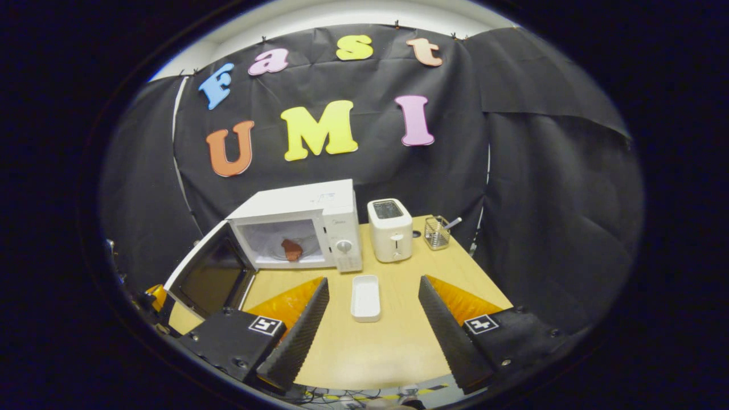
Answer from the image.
<question>The spot at pixel (508, 235) is how far from the camera? No need to be exact.</question>
<answer>Roughly 73 centimetres.</answer>
<question>The spot at pixel (249, 201) is how far from the camera? No need to be exact.</question>
<answer>Roughly 59 centimetres.</answer>
<question>The spot at pixel (368, 336) is how far from the camera? No need to be exact.</question>
<answer>Roughly 33 centimetres.</answer>
<question>The spot at pixel (404, 124) is how far from the camera? No need to be exact.</question>
<answer>Roughly 78 centimetres.</answer>
<question>The spot at pixel (408, 108) is how far from the camera? No need to be exact.</question>
<answer>Roughly 75 centimetres.</answer>
<question>The spot at pixel (372, 101) is how far from the camera? No need to be exact.</question>
<answer>Roughly 74 centimetres.</answer>
<question>distance camera the spot at pixel (389, 85)
No need to be exact.</question>
<answer>Roughly 70 centimetres.</answer>
<question>Tell me the distance between the spot at pixel (389, 85) and the spot at pixel (408, 108). No need to be exact.</question>
<answer>Roughly 17 centimetres.</answer>
